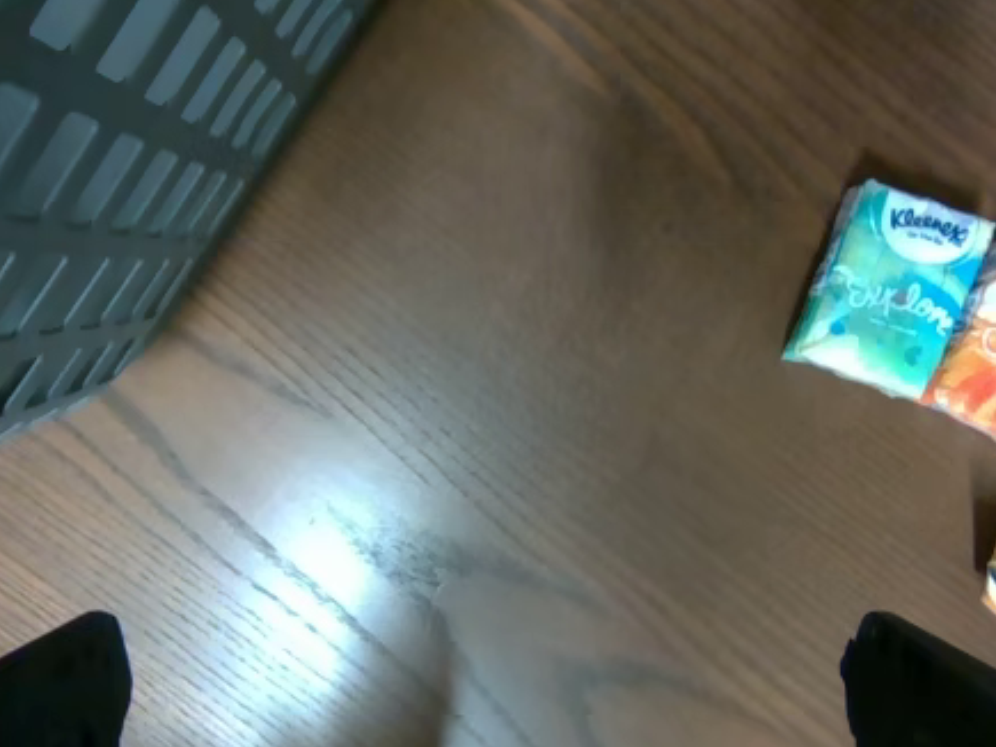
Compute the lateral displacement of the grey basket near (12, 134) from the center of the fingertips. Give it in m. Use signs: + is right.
-0.096
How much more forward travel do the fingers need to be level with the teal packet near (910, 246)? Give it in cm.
20.8
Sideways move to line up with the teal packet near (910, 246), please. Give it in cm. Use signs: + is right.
16.5
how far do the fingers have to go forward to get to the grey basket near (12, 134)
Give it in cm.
9.0
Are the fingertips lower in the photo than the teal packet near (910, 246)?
yes
